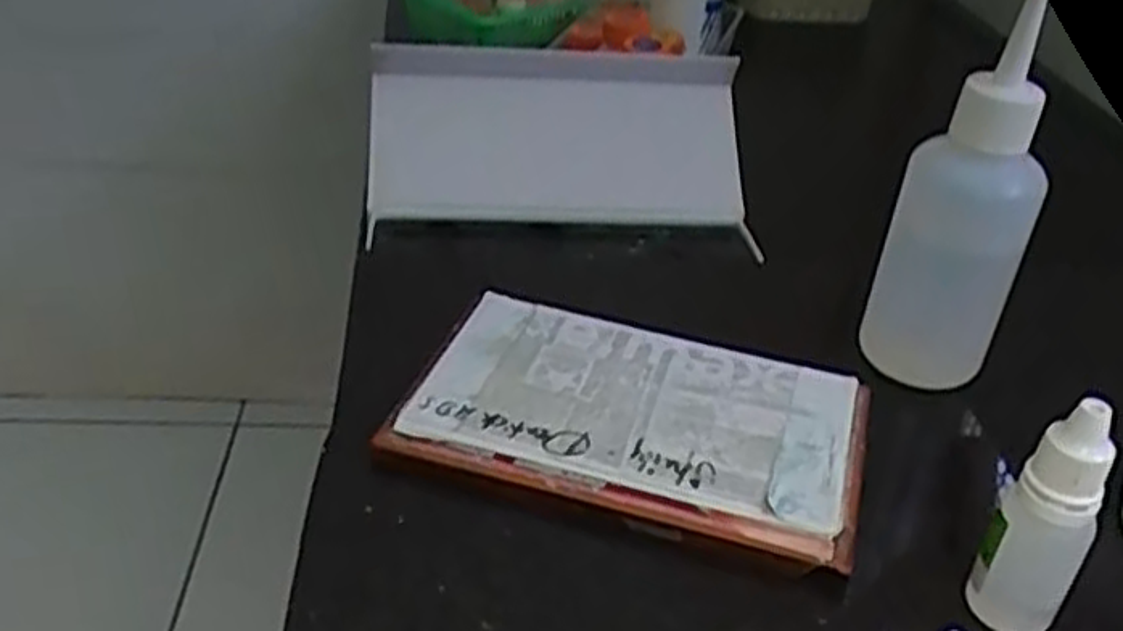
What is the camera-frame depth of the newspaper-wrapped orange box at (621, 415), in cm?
35.6
